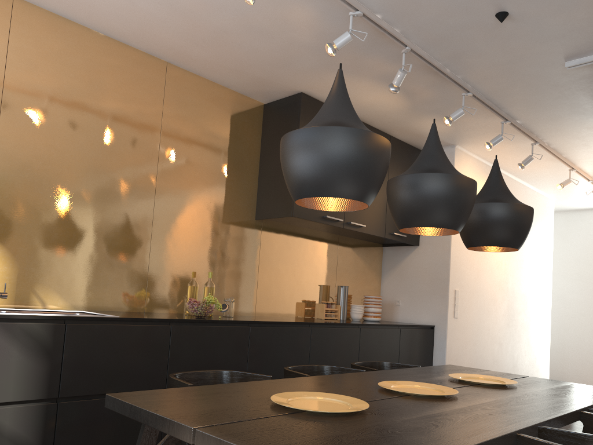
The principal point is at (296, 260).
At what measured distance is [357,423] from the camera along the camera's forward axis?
1616 millimetres

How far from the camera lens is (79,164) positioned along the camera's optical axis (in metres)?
3.42

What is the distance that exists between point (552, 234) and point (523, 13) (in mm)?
5253

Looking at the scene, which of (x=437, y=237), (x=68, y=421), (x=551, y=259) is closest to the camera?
(x=68, y=421)

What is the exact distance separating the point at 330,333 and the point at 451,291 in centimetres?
179

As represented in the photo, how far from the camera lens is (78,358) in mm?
2708

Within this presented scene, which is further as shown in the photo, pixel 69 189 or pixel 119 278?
pixel 119 278

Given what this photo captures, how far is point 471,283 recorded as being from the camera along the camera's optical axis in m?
5.64

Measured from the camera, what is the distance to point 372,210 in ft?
16.3

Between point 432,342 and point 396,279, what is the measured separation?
816 mm

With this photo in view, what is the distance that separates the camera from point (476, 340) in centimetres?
573

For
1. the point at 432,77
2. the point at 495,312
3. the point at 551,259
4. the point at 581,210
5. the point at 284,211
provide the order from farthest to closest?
the point at 581,210, the point at 551,259, the point at 495,312, the point at 284,211, the point at 432,77

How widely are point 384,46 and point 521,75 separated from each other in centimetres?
109

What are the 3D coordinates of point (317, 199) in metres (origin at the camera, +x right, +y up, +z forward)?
(0.08, 0.25, 2.05)

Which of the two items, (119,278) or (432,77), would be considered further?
(432,77)

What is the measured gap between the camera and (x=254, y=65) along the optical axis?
3853 mm

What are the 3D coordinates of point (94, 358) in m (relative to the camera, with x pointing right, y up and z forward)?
(-1.09, -0.53, 2.77)

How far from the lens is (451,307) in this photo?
5312mm

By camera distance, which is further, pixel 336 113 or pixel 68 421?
pixel 68 421

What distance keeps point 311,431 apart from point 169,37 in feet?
9.92

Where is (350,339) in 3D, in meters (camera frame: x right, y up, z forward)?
(0.46, -0.67, 4.35)

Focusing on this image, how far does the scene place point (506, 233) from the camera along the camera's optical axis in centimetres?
272

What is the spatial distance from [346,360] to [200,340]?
1.51 metres
